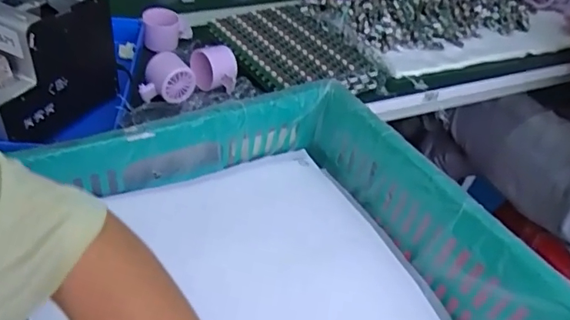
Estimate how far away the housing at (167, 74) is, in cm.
67.8
